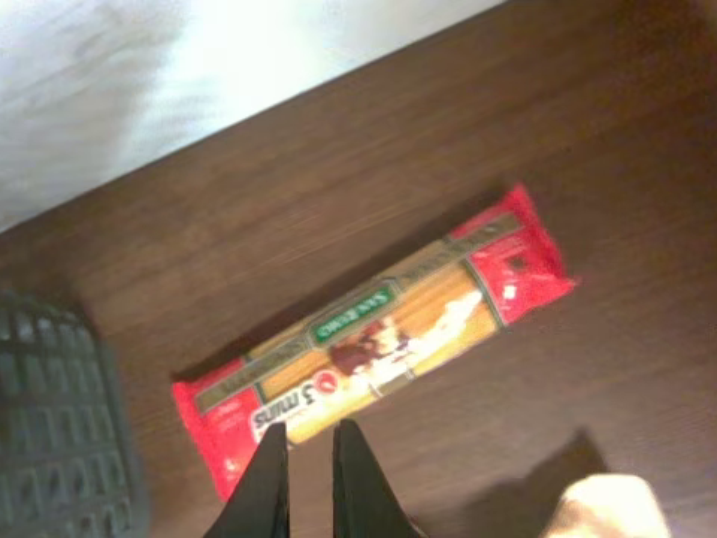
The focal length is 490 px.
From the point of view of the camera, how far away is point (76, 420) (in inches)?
12.92

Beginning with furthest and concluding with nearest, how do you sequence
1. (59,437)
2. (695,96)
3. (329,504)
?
(695,96), (329,504), (59,437)

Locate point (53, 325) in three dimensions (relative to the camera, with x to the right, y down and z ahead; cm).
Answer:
(-22.9, 4.2, 34.4)

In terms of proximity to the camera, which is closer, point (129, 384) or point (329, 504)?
point (329, 504)

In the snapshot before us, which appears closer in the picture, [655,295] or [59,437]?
[59,437]

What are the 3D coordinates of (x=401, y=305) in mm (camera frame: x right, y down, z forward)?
(30, 27, 359)

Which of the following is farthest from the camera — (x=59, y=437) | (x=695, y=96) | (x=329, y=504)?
(x=695, y=96)

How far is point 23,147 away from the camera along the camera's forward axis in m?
0.374

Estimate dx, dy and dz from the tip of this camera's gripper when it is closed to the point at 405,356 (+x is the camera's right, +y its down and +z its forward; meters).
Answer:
(0.041, 0.029, 0.261)

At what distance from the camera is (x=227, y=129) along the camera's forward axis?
0.452m

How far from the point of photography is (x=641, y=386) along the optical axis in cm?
36.2

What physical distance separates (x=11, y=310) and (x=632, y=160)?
0.469 metres

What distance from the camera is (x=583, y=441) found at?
0.359 metres

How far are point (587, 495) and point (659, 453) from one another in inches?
2.55

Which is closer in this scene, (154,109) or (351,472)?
(351,472)

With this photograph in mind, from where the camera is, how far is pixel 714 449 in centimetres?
34.9

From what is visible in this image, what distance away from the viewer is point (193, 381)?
0.403 metres

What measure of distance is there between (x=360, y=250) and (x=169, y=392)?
20.4 cm

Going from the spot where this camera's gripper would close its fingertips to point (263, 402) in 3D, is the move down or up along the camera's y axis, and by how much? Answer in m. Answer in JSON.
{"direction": "down", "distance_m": 0.065}

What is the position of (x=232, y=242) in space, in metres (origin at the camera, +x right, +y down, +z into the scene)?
(-0.114, -0.023, 0.426)

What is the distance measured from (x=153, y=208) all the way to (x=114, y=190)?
0.162 feet

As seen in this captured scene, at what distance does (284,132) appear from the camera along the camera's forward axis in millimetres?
443

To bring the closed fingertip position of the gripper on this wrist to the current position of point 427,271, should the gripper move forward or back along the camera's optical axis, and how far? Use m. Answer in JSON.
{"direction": "forward", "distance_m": 0.270}

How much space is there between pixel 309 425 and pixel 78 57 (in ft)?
1.009

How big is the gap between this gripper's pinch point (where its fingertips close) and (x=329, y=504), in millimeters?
312

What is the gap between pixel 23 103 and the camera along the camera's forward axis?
33.4 centimetres

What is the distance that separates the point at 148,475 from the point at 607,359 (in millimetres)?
373
